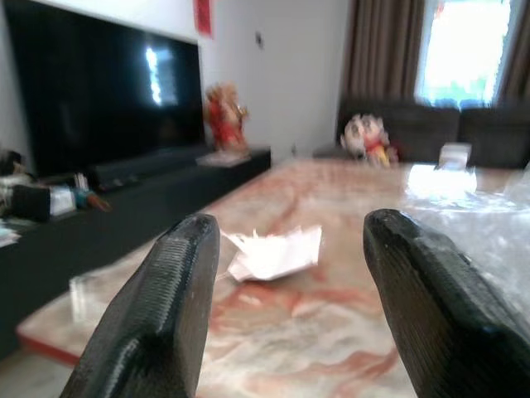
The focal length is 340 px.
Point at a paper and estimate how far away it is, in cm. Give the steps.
Pixel: (273, 251)
Endpoints: (234, 256), (318, 251)
Size in the image = sqrt((318 - 234)^2 + (256 - 251)^2) = 84 px
Actual size ≈ 9.8 cm
Depth = focal length * actual size / size in the image = 340 * 9.8 / 84 = 39.7 cm
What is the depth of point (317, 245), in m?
0.384
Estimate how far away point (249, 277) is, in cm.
35.8
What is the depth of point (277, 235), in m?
0.483
